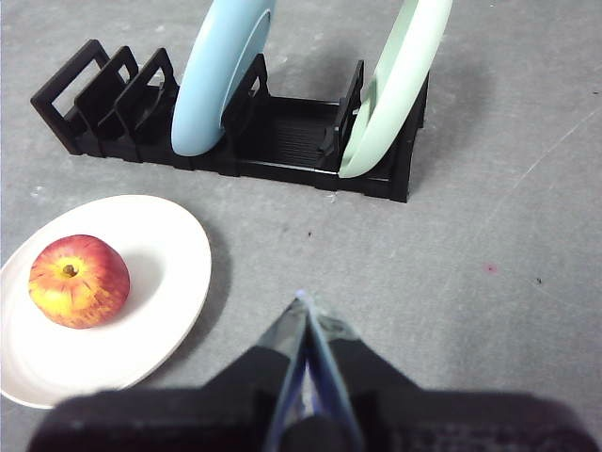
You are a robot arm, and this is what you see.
Question: Does the point at [44, 152] lie beyond 67 cm of the camera?
Answer: no

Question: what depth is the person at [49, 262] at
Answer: not in frame

Question: does the apple sit further than 60 cm away from the lens
Answer: no

Question: Distance of the rack at [281, 140] from the lens?
Answer: 47.6 cm

Question: How far is the point at [450, 156] beyond the point at [131, 347] as seen from the camera?
Answer: 8.8 cm

Question: Report the point-to-point distance between the point at [503, 259] and the plate at [159, 273].
Answer: 30.5 cm

